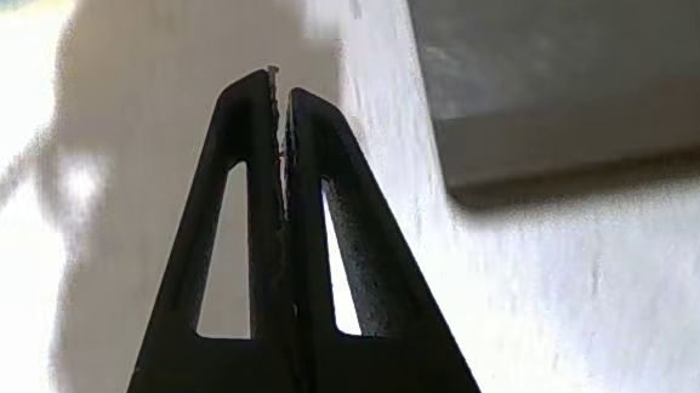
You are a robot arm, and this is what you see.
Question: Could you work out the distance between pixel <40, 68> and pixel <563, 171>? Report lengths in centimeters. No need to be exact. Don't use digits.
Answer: twenty-four centimetres

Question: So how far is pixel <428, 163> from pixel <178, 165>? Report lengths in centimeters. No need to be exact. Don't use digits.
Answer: eleven centimetres

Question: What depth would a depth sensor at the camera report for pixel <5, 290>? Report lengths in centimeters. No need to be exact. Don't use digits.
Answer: thirty-two centimetres

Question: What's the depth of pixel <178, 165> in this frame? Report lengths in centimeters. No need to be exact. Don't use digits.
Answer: thirty-four centimetres

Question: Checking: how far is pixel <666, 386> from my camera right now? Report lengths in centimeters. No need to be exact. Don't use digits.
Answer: thirty-six centimetres

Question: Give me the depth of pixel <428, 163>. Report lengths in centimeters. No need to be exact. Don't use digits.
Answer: thirty-six centimetres

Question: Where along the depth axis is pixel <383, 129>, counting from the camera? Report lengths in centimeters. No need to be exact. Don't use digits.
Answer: thirty-five centimetres

